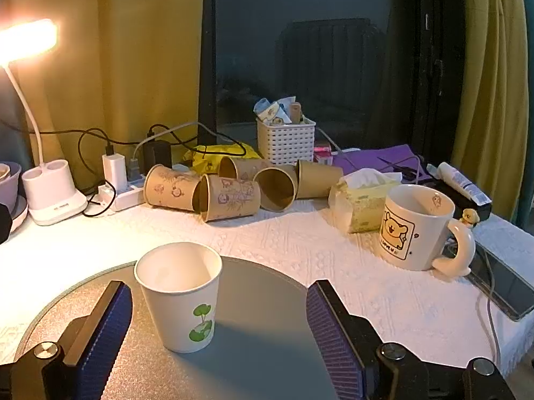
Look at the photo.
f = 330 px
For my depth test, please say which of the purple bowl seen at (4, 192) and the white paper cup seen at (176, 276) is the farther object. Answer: The purple bowl.
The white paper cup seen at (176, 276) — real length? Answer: 3.8 inches.
